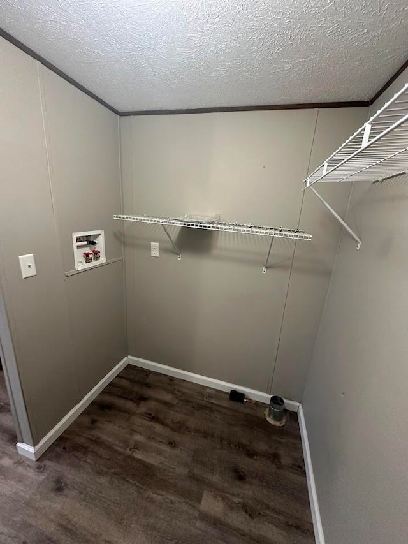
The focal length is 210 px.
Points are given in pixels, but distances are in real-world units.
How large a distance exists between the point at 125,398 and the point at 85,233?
1504 millimetres

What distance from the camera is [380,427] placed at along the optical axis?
31.7 inches

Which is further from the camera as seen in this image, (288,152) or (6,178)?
(288,152)

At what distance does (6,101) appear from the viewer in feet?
3.39

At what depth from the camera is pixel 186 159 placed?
169 centimetres

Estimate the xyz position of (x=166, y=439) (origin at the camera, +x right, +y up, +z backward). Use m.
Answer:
(-0.28, -1.28, -1.63)

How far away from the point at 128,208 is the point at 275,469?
7.58 feet

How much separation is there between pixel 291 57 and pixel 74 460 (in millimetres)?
2663

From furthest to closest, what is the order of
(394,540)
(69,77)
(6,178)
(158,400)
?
(158,400), (69,77), (6,178), (394,540)

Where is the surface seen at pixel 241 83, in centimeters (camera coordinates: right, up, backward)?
(22, 108, -123)

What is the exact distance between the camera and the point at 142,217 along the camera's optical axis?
1.60 meters

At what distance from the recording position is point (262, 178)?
5.15 ft

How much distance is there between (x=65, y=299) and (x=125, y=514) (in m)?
1.33

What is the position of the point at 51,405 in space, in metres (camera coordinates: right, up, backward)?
(-1.07, -0.94, -1.50)

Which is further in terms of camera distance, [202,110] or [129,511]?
[202,110]

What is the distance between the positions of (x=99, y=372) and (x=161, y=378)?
60 cm

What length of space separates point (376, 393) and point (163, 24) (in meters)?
1.73

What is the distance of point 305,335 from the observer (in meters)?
1.76

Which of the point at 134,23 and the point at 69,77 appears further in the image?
the point at 69,77

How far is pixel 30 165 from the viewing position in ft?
3.86

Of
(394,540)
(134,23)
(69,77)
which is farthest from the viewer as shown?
(69,77)

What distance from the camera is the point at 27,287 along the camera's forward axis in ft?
4.07

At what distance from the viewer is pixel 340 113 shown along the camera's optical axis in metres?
1.36
